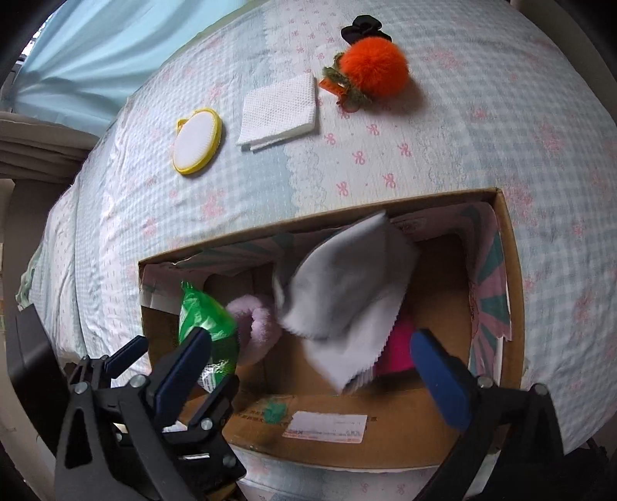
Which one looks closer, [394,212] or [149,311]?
[394,212]

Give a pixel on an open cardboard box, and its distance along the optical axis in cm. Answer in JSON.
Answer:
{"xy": [508, 246], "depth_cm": 9.0}

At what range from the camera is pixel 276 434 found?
157 millimetres

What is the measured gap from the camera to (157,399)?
0.195 ft

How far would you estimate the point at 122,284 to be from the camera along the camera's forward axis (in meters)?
0.39

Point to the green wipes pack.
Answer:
(206, 323)

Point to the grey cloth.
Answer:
[343,292]

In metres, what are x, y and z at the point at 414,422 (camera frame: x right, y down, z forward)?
(0.079, 0.119, 0.135)

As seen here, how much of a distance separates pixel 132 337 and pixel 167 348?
0.912 ft

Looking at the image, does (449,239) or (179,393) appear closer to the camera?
(179,393)

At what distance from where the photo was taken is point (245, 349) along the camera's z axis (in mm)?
207

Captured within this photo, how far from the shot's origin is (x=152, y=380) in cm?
6.6

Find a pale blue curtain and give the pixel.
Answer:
[89,50]

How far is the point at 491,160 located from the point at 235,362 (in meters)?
0.31

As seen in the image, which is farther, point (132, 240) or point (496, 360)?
point (132, 240)

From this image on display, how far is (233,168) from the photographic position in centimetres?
27.7

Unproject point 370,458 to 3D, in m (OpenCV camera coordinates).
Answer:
(0.041, 0.129, 0.113)

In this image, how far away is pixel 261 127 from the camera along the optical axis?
0.26m

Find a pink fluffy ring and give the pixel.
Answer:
[254, 331]

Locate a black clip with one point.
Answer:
(365, 29)

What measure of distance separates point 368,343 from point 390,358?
0.081 feet

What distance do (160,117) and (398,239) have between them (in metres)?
0.52

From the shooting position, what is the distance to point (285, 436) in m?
0.15
